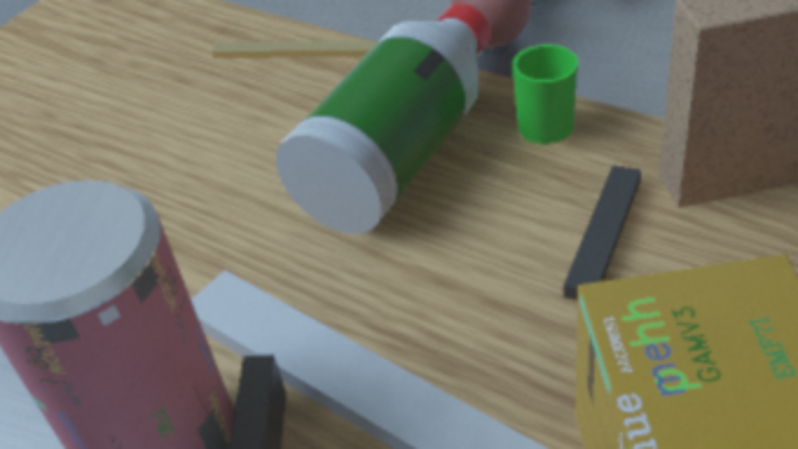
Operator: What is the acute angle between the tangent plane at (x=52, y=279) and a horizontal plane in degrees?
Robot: 0°
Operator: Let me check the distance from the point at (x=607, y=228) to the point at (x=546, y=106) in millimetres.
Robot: 79mm
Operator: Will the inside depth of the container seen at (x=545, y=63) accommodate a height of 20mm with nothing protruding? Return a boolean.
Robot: True
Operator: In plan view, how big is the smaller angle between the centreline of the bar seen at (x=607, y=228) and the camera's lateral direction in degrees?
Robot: 67°
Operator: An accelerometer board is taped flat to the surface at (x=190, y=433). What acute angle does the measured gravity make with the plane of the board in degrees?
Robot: 0°
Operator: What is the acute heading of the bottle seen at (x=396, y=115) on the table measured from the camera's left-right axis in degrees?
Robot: 60°
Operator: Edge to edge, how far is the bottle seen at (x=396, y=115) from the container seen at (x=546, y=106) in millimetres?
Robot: 19mm
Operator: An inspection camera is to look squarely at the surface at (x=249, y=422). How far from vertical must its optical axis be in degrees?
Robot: 0°
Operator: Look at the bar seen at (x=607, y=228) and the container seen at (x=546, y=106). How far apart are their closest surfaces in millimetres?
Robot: 38mm
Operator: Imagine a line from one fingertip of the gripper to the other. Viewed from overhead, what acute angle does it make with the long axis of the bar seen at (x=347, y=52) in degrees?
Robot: 8°
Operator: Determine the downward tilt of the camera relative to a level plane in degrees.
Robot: 43°
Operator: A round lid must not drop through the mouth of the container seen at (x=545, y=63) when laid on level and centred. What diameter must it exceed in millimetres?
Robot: 29mm
